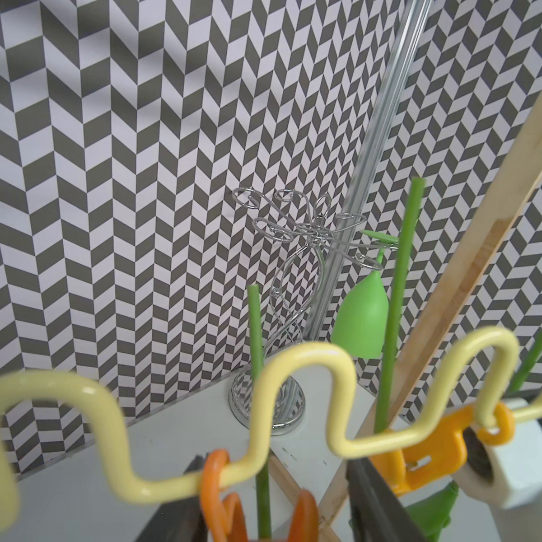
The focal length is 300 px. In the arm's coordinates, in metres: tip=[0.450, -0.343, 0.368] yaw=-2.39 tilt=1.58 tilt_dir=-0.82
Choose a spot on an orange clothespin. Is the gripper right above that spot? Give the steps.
Orange clothespin: pixel (221, 509)
Where the gripper would land: (264, 465)
Gap right in the picture ≈ -0.013 m
Gap up in the picture ≈ -0.020 m
Picture right, in the arm's axes = (cos(yaw), sin(yaw)) = (cos(-2.39), sin(-2.39)) = (-0.731, -0.683)
Picture up, in the arm's axes = (-sin(yaw), cos(yaw)) = (0.683, -0.731)
Move = gap right · picture right + gap up · picture up = -0.013 · (-0.731, -0.683) + (-0.020) · (0.683, -0.731) = (-0.004, 0.023) m
Goal = tip + move = (0.450, -0.343) + (-0.004, 0.023) = (0.446, -0.320) m
Distance to move = √((-0.004)² + 0.023²) = 0.023 m
Lined up (within 0.02 m)? 0.023 ≥ 0.02, so no
